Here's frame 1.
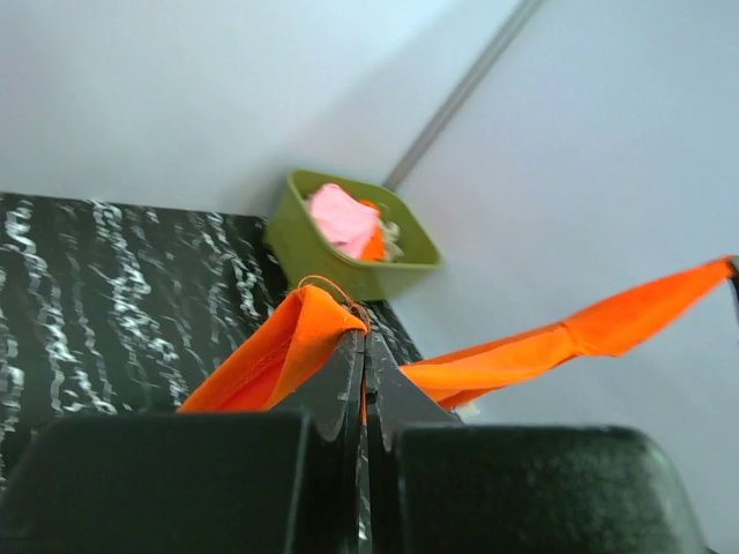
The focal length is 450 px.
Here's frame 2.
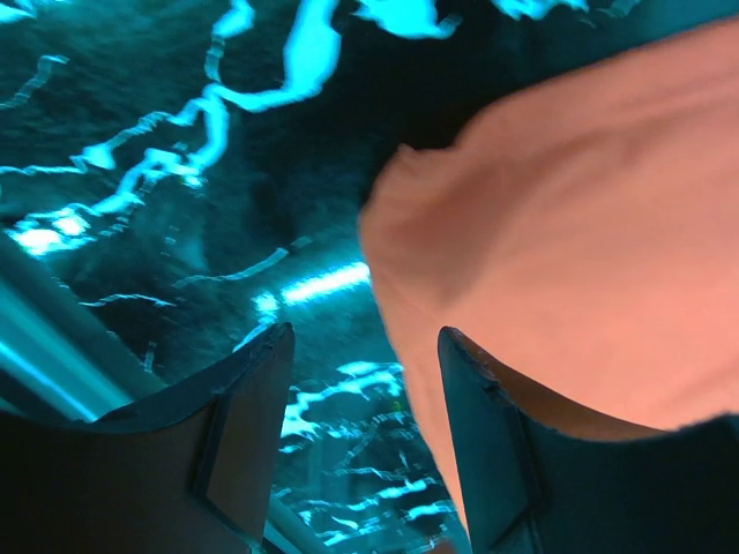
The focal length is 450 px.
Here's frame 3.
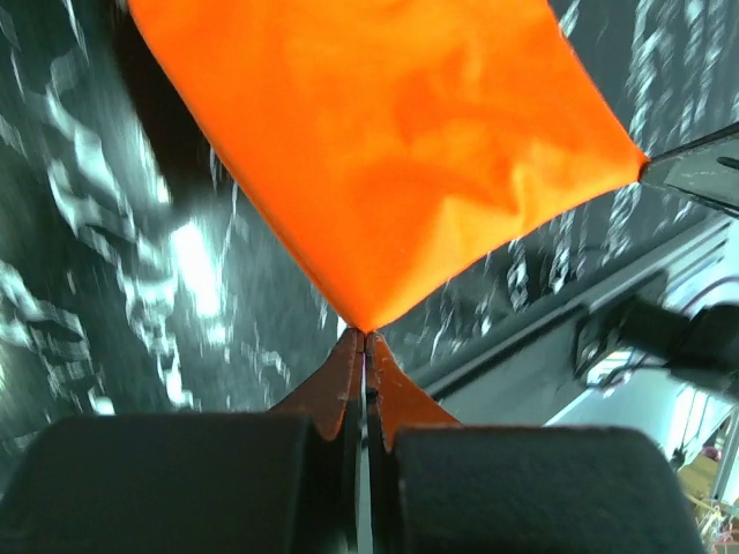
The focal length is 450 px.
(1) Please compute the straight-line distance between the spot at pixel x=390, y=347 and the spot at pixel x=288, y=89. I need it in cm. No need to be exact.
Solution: 20cm
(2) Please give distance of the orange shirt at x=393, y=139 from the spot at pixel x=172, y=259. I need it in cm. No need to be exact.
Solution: 12cm
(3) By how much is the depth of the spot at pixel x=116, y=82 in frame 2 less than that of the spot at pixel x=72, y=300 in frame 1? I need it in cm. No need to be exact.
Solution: 54cm
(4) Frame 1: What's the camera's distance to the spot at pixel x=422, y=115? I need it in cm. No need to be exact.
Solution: 106cm
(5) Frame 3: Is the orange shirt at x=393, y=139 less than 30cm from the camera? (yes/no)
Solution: yes
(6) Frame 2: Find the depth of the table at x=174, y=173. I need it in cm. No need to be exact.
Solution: 14cm
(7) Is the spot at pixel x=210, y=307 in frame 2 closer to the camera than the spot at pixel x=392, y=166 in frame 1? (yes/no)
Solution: yes
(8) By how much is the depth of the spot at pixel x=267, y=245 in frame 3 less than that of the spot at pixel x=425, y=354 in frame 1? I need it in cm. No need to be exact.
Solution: 83cm
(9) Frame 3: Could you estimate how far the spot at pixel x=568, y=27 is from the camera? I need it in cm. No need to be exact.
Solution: 34cm
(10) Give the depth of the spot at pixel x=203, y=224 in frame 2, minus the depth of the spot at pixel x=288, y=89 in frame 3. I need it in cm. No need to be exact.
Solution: -3cm
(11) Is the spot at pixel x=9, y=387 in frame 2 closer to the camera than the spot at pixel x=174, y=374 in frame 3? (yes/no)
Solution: yes
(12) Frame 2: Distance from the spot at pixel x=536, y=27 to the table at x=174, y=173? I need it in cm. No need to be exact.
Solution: 11cm
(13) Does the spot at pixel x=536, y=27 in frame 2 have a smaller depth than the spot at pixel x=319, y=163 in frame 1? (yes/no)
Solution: yes
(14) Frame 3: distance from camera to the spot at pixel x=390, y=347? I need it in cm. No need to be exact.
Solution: 33cm
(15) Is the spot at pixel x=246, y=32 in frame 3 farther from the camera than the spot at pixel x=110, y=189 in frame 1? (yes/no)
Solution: no
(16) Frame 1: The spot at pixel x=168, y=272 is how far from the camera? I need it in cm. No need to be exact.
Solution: 80cm
